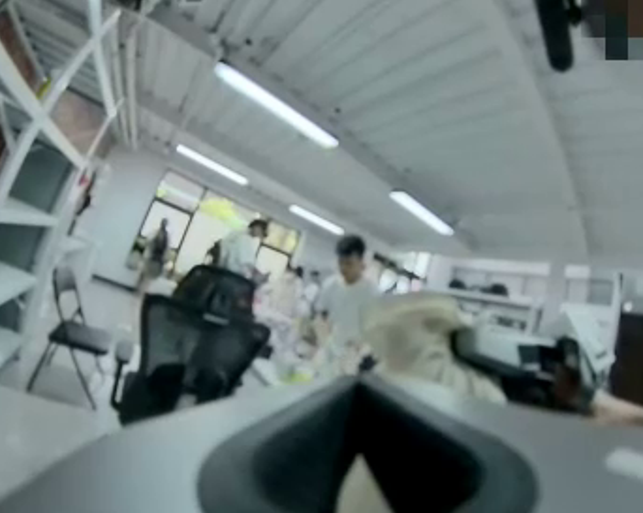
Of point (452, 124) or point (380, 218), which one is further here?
point (380, 218)

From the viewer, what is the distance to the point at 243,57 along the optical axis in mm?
2077

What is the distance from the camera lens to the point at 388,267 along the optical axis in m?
4.49

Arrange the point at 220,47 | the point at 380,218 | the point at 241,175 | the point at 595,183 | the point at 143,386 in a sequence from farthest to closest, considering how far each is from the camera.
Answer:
the point at 380,218 > the point at 241,175 > the point at 595,183 > the point at 220,47 > the point at 143,386

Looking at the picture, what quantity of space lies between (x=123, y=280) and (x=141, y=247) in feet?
2.23

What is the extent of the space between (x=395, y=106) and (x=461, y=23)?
0.95 m

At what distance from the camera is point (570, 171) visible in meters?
1.74

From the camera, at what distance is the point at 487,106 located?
1.71 meters

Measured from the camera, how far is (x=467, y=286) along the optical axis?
3995 millimetres

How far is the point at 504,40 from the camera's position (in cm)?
103.1

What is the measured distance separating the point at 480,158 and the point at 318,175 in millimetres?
2329

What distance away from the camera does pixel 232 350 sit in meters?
1.09

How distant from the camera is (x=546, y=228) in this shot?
300.0cm

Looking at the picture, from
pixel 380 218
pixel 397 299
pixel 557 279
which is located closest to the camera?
pixel 397 299

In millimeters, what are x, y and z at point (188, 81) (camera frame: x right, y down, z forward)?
(-1499, -1883, 2684)

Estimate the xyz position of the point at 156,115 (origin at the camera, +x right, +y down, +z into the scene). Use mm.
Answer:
(-2210, -1810, 3265)

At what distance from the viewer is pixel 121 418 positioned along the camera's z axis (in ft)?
3.15

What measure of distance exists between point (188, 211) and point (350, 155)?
3517 millimetres

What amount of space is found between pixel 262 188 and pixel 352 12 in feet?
11.50

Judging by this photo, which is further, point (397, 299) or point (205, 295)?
point (205, 295)

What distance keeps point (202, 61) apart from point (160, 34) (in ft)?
1.53

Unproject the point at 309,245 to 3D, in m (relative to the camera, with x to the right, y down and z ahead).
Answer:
(-0.213, -0.192, 4.875)

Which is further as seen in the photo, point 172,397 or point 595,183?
point 595,183
